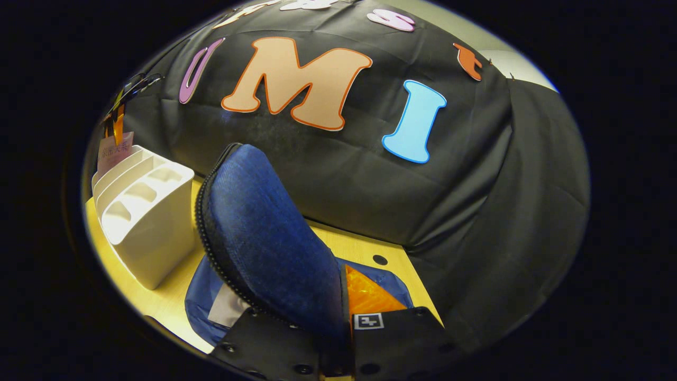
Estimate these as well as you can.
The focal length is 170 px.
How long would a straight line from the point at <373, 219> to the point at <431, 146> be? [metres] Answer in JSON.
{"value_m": 0.346}

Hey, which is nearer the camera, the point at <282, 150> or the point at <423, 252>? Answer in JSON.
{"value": "point at <282, 150>"}

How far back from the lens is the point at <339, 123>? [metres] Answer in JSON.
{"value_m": 0.420}

